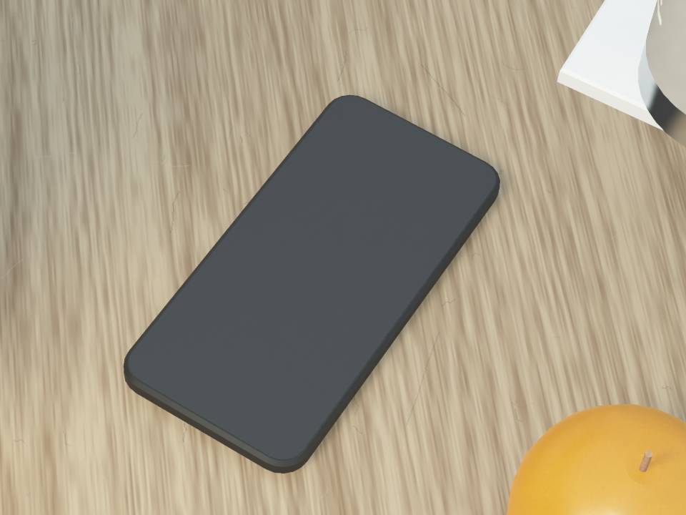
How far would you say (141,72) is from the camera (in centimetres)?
83.8

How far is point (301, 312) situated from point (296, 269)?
0.020 m

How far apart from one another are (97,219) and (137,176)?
0.084 feet

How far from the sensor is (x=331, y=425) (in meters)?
0.750

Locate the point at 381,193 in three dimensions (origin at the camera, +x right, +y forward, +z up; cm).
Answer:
(1.5, 80.3, 2.5)

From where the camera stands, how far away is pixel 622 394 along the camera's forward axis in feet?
2.523

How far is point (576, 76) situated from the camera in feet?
2.347

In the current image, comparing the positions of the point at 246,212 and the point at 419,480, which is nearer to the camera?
the point at 419,480

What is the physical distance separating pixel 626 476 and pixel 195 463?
0.162 metres

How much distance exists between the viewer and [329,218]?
794mm

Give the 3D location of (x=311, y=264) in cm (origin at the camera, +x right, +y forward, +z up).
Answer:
(-1.2, 78.2, -0.3)

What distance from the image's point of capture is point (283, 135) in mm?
825

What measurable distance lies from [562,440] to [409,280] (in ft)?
0.390

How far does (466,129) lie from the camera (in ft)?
2.734

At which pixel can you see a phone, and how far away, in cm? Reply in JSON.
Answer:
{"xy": [311, 283], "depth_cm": 77.7}

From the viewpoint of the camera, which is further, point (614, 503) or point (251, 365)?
point (251, 365)

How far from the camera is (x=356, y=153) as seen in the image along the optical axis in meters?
0.813

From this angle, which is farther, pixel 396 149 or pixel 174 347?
pixel 396 149
